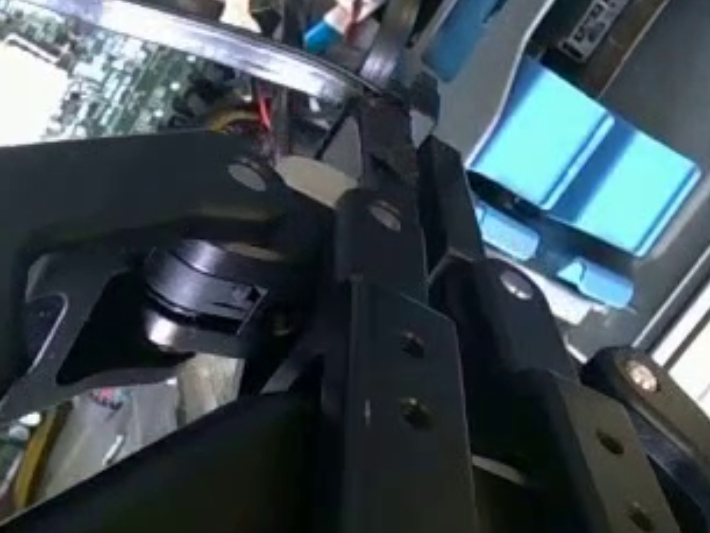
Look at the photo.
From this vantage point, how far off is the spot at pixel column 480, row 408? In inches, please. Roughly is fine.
About 4 in.
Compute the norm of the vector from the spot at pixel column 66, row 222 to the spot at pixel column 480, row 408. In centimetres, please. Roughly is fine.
About 5 cm.
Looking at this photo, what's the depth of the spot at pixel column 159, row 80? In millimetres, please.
About 304 mm.
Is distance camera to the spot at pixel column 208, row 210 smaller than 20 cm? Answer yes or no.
Yes.
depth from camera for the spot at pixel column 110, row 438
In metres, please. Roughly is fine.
About 0.30 m.
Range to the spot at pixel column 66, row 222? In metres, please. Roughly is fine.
About 0.09 m.
